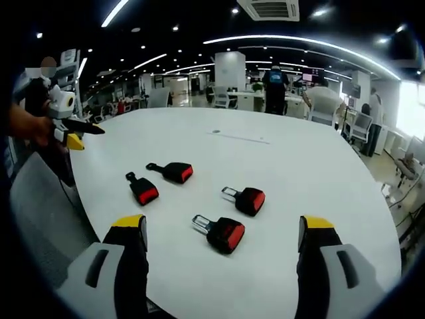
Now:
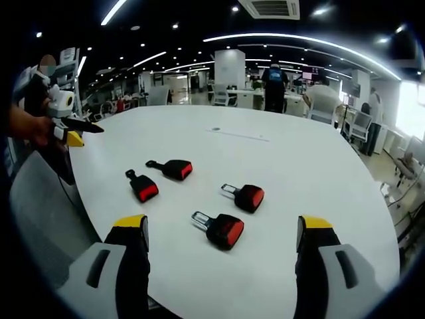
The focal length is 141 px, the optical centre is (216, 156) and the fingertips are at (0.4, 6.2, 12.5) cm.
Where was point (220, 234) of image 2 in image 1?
[220, 238]
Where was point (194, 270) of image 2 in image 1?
[194, 274]
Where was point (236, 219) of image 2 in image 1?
[237, 223]
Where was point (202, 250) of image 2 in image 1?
[202, 254]
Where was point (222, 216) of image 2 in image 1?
[223, 219]
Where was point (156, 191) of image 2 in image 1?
[156, 194]
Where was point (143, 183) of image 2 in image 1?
[143, 186]
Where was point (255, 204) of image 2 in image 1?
[256, 207]
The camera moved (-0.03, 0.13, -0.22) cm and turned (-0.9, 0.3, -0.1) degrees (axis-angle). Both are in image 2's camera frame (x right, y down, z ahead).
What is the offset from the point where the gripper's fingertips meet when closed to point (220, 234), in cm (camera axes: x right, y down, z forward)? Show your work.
In image 1: (220, 238)
Lens distortion: too large to triangulate
Depth ~ 19.0 cm
Right of the camera ~ 0.5 cm
Down from the camera ~ 11.8 cm
Offset = (right, down, depth) - fingertips = (0.5, 11.8, 19.0) - (0.4, 6.2, 12.5) = (0.1, 5.6, 6.5) cm
Between the fingers? no
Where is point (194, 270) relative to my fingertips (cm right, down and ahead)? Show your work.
In image 1: (194, 274)
Lens distortion: too large to triangulate
Depth ~ 15.3 cm
Right of the camera ~ -3.3 cm
Down from the camera ~ 16.6 cm
Offset = (right, down, depth) - fingertips = (-3.3, 16.6, 15.3) - (0.4, 6.2, 12.5) = (-3.7, 10.4, 2.8) cm
Between the fingers? no
